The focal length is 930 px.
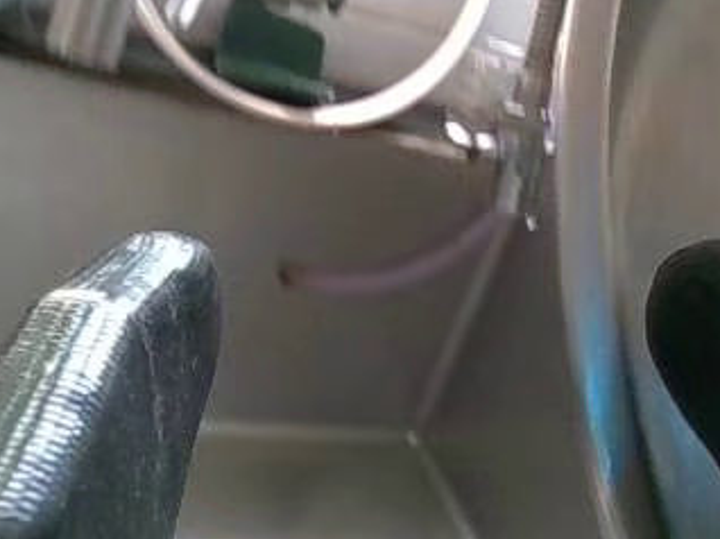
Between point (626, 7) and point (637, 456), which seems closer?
point (637, 456)

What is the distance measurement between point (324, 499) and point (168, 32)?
12.28 inches

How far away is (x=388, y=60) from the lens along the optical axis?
575 mm

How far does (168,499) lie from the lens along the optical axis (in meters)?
0.085

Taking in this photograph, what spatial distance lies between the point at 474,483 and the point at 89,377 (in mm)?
550

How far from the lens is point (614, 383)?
94 mm

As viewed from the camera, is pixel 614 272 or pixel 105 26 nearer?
pixel 614 272

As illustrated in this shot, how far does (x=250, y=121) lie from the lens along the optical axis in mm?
512

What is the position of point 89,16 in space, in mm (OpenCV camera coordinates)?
(-85, -79, 280)

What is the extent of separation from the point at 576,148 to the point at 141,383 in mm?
53

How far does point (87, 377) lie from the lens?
0.216 ft

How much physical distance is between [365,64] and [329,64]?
0.024 metres

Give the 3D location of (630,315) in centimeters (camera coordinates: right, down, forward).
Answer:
(2.9, 0.5, 9.7)

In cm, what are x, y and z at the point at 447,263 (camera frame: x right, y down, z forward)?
(5.8, -0.4, 60.4)

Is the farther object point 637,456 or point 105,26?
point 105,26

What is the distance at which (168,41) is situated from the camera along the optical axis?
0.450 metres

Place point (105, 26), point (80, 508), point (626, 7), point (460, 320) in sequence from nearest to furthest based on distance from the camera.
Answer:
point (80, 508), point (626, 7), point (105, 26), point (460, 320)

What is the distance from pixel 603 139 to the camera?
9.8cm

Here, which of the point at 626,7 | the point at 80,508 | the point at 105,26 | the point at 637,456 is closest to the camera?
the point at 80,508

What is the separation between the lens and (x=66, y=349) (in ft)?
0.223

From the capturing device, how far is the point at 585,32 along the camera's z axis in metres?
0.100
